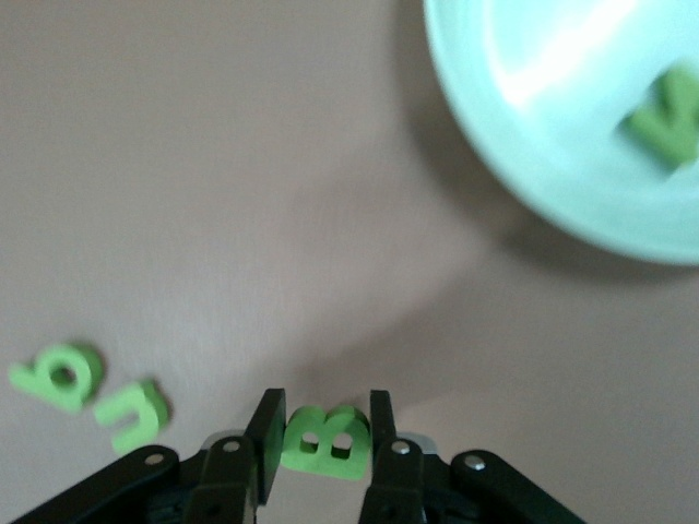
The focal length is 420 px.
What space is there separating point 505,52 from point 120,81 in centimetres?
15.8

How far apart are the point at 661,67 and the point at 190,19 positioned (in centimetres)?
19.2

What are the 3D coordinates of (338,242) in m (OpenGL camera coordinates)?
(-0.006, 0.010, -0.176)

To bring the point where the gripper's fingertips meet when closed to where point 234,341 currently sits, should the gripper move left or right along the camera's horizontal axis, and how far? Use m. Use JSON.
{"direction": "left", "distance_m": 0.039}

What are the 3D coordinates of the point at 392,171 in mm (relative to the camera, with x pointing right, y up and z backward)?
(16, 39, -175)

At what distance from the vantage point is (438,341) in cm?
17.7

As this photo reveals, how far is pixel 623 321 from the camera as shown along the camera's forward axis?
0.176 m

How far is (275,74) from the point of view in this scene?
17.4cm

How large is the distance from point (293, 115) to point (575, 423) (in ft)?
0.574

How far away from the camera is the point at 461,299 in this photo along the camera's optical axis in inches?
6.94

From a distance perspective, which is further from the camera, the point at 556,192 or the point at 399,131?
the point at 399,131

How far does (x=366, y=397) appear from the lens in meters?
0.178

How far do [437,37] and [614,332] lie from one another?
0.452ft

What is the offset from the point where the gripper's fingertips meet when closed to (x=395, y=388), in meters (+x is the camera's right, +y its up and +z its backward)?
(0.028, 0.011, -0.013)

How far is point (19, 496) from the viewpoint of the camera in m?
0.180

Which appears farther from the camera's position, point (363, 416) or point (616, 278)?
point (616, 278)

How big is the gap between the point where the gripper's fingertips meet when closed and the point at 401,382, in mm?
36

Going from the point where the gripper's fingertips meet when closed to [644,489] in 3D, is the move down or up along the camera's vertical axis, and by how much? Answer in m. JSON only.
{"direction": "down", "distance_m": 0.032}

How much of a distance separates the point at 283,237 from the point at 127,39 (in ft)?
0.344

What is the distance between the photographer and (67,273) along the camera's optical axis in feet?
0.582

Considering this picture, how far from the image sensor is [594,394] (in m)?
0.177

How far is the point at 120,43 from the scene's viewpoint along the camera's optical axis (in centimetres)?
17.5

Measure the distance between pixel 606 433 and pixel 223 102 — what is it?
0.698ft

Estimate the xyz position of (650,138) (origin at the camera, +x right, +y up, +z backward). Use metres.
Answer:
(0.118, 0.051, -0.167)

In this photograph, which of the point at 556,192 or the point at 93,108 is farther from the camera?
the point at 93,108
